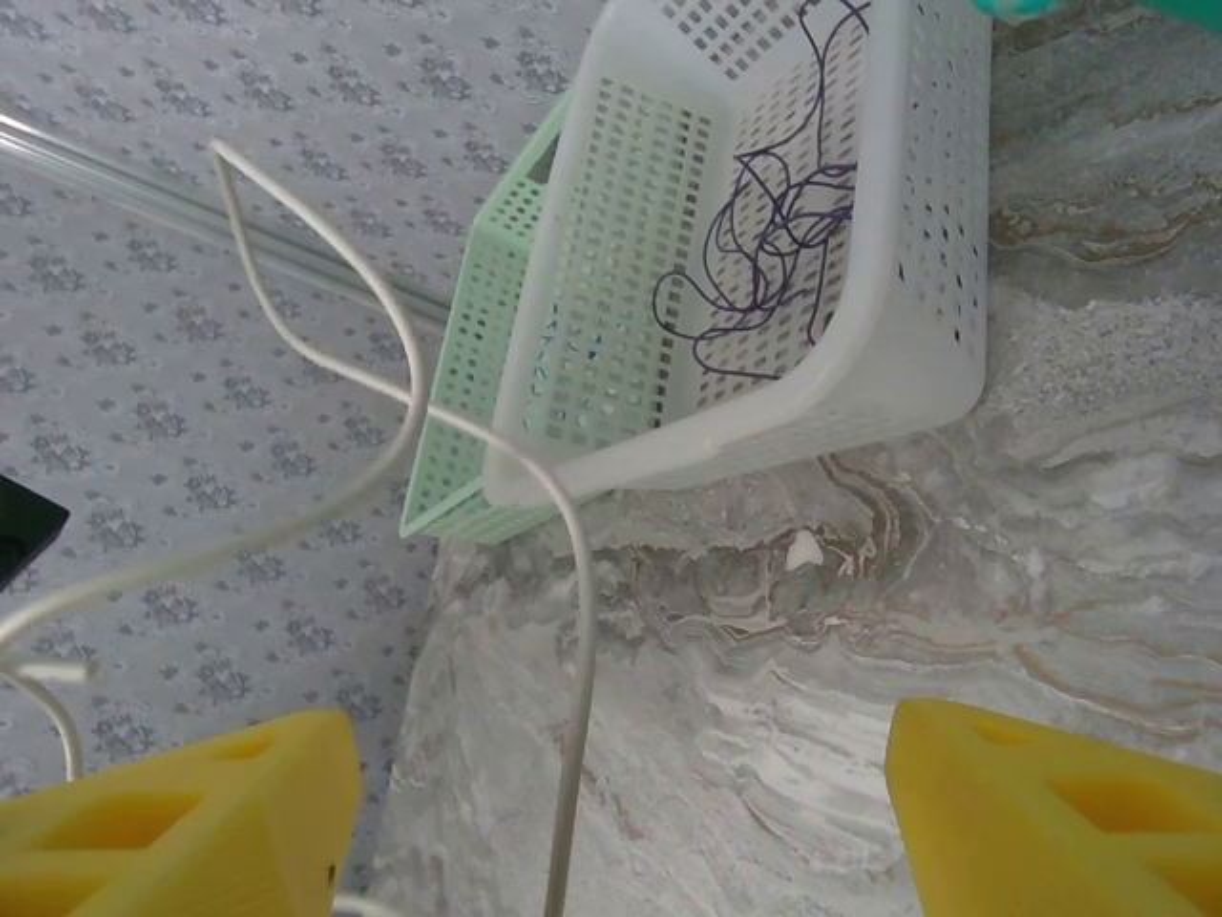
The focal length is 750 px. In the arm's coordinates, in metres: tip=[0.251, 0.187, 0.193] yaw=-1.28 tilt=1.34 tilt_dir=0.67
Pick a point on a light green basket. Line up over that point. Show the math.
Light green basket: at (447, 507)
Where the gripper would land: right of the image
Error right in the image ≈ -0.337 m
Error up in the image ≈ 0.274 m
Image right, in the arm's axes = (cos(yaw), sin(yaw)) = (cos(-1.28), sin(-1.28)) = (0.287, -0.958)
Image up, in the arm's axes = (-sin(yaw), cos(yaw)) = (0.958, 0.287)
Move = error right × image right + error up × image up = -0.337 × (0.287, -0.958) + 0.274 × (0.958, 0.287) = (0.166, 0.401) m
New position = tip + move = (0.251, 0.187) + (0.166, 0.401) = (0.417, 0.588) m
Length of the move = √(0.166² + 0.401²) = 0.434 m
Lined up already (within 0.02 m)? 0.434 ≥ 0.02, so no
